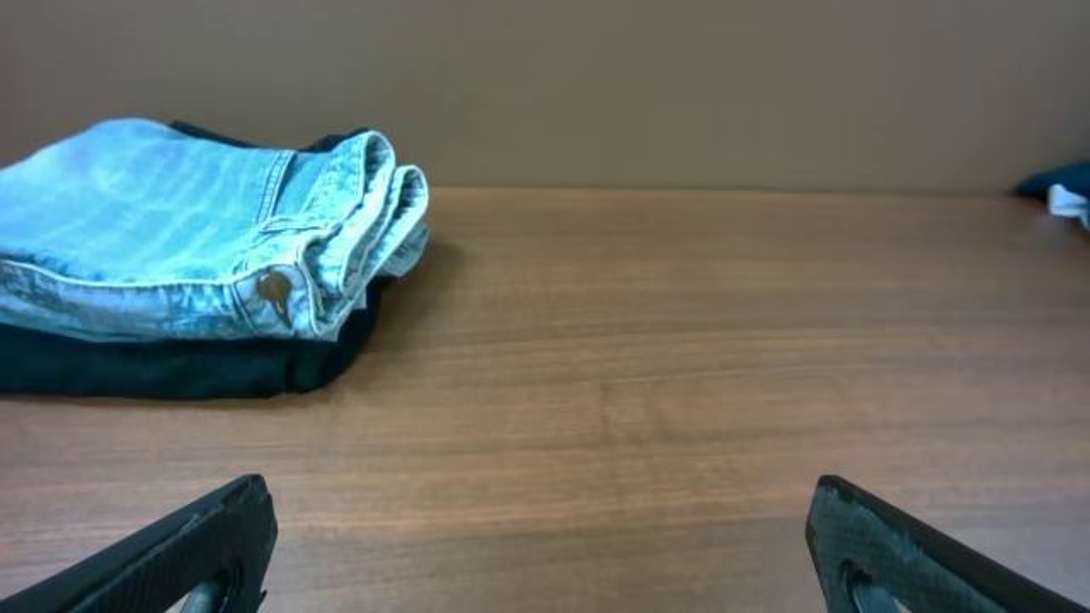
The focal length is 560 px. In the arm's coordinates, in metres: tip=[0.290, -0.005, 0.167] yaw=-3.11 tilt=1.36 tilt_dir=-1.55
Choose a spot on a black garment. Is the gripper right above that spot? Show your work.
Black garment: pixel (154, 361)
Going straight down, the gripper lands: below the image
Error right in the image ≈ -0.218 m
Error up in the image ≈ 0.173 m
Image right, in the arm's axes = (cos(yaw), sin(yaw)) = (cos(-3.11), sin(-3.11)) = (-1.000, -0.032)
Image up, in the arm's axes = (-sin(yaw), cos(yaw)) = (0.032, -1.000)
Move = error right * image right + error up * image up = -0.218 * (-1.000, -0.032) + 0.173 * (0.032, -1.000) = (0.224, -0.166) m
New position = tip + move = (0.290, -0.005) + (0.224, -0.166) = (0.514, -0.171) m
Distance to move = sqrt(0.224^2 + (-0.166)^2) = 0.279 m
Lined up (within 0.02 m)? 0.279 >= 0.02, so no
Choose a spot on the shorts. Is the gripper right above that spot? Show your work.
Shorts: pixel (171, 222)
Going straight down, the gripper lands: below the image
Error right in the image ≈ -0.258 m
Error up in the image ≈ 0.284 m
Image right, in the arm's axes = (cos(yaw), sin(yaw)) = (cos(-3.11), sin(-3.11)) = (-1.000, -0.032)
Image up, in the arm's axes = (-sin(yaw), cos(yaw)) = (0.032, -1.000)
Move = error right * image right + error up * image up = -0.258 * (-1.000, -0.032) + 0.284 * (0.032, -1.000) = (0.267, -0.276) m
New position = tip + move = (0.290, -0.005) + (0.267, -0.276) = (0.557, -0.281) m
Distance to move = sqrt(0.267^2 + (-0.276)^2) = 0.384 m
Lined up (within 0.02 m)? 0.384 >= 0.02, so no
